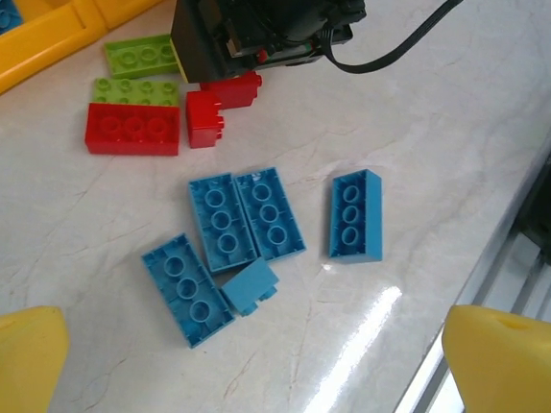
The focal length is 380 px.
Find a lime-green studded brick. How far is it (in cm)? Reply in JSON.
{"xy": [136, 58], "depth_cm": 29.9}
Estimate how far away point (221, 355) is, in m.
0.24
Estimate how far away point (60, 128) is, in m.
0.28
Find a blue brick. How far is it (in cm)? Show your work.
Pixel: (201, 311)
Endpoints: (164, 244), (213, 334)
Size in pixels = sqrt((213 - 164)**2 + (334 - 244)**2) = 102 px
True size ~ 6.2 cm
Depth = focal length * true size / size in pixels = 380 * 6.2 / 102 = 23.1 cm
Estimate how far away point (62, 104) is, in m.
0.29
